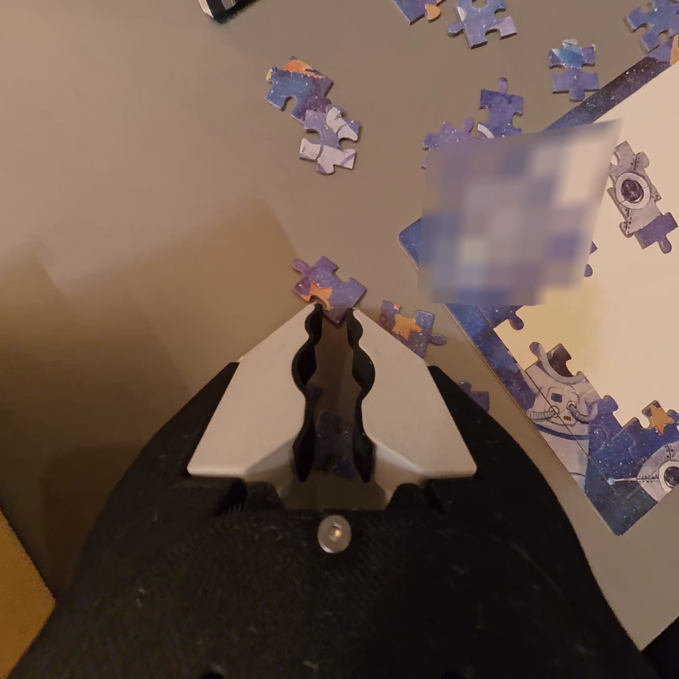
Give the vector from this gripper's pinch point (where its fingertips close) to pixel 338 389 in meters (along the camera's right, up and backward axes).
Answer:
(-0.001, -0.042, -0.004)

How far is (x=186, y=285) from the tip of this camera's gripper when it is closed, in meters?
0.084

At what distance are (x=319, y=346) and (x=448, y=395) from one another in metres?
0.087

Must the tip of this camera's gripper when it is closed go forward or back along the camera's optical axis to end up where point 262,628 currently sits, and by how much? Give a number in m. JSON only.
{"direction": "back", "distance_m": 0.113}

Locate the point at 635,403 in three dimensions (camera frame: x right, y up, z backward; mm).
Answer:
(175, -38, -169)

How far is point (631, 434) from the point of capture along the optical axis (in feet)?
0.549

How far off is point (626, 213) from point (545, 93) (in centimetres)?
8.8

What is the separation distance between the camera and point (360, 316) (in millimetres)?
125

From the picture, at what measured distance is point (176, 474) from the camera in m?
0.063

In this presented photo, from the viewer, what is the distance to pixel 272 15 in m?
0.163

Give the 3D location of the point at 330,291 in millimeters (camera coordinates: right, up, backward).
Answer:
(-5, 27, -159)

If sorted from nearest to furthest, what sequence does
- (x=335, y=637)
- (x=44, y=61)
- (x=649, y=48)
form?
(x=335, y=637) → (x=44, y=61) → (x=649, y=48)

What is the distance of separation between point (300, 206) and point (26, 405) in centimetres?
17.5

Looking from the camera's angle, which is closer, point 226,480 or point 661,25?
point 226,480

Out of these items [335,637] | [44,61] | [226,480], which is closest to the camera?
[335,637]

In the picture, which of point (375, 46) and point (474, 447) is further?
point (375, 46)

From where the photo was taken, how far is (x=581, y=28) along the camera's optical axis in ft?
0.582

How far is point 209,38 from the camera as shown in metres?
0.160

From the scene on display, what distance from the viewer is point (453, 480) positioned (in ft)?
0.206

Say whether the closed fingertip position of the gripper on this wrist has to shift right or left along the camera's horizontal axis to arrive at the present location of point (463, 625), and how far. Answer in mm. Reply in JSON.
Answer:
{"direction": "right", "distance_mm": 18}

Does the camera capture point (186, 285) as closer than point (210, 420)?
No

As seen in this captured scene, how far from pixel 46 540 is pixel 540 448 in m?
0.265

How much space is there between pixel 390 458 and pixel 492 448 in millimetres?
25

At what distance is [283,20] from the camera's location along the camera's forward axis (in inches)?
6.44

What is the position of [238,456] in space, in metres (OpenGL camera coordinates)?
(-0.024, -0.027, -0.067)

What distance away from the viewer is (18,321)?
0.146 metres

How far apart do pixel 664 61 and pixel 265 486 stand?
32.5 centimetres
